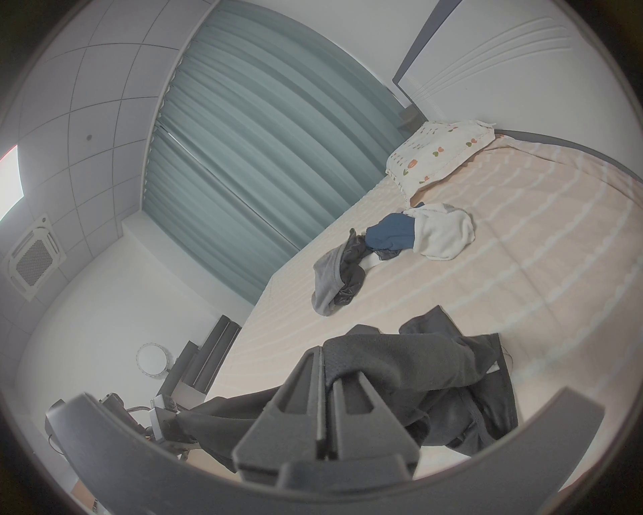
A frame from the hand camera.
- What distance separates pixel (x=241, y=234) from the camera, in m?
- ~2.03 m
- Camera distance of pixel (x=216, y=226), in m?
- ~2.04 m
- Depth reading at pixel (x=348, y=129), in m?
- ~1.20 m
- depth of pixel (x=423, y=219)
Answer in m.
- ~0.33 m
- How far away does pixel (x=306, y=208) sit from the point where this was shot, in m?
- ~1.68 m
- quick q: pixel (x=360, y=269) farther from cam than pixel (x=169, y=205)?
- No
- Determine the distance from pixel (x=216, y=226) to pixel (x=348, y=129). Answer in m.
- ~1.91 m
